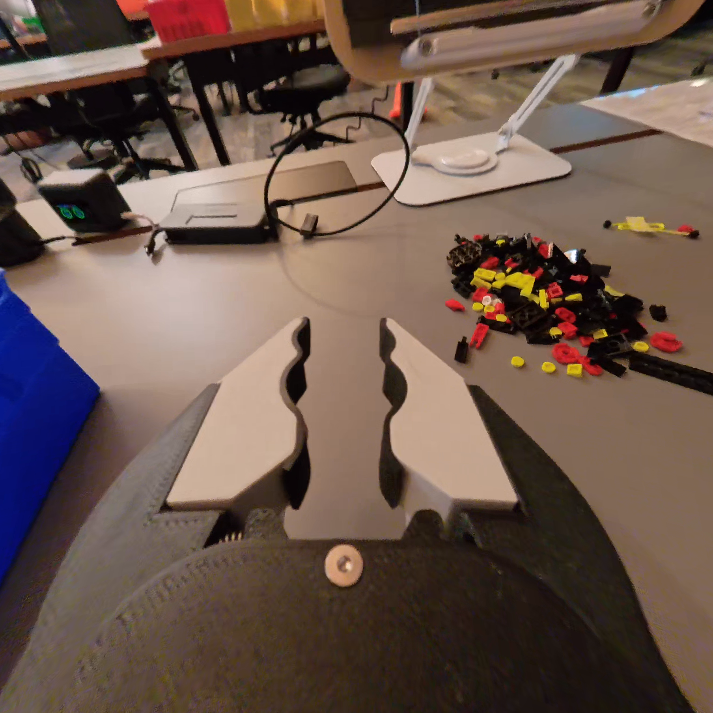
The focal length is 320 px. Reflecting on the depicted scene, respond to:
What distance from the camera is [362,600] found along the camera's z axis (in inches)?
1.86

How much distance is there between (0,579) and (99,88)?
5.728 ft

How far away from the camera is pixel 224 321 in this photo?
0.281m

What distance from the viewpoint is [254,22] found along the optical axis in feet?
3.812

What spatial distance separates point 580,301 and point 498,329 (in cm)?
6.5

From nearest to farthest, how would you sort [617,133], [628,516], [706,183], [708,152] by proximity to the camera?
[628,516]
[706,183]
[708,152]
[617,133]

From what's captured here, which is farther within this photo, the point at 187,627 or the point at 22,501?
the point at 22,501

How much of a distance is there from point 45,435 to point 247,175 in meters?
0.435

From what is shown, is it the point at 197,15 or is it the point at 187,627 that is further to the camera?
the point at 197,15

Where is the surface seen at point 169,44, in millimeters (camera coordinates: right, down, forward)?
(-688, -1147, 1121)

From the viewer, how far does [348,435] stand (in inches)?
8.11

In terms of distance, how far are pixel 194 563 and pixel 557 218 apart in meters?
0.411

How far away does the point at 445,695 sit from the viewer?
0.040 meters

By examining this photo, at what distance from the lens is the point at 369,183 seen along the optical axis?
0.425m

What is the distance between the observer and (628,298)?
0.249 m

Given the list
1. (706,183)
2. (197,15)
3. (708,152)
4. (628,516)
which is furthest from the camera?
(197,15)

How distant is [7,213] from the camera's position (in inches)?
13.62

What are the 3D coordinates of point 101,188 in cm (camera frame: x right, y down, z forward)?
(-30.8, -20.3, 37.2)

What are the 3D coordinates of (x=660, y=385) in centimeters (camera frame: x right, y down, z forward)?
(19.5, 1.8, 20.9)

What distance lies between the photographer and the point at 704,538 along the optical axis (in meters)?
0.158

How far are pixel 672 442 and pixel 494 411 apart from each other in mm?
179

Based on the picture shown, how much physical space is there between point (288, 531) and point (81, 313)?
0.300 m

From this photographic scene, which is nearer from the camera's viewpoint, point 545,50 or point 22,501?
point 22,501
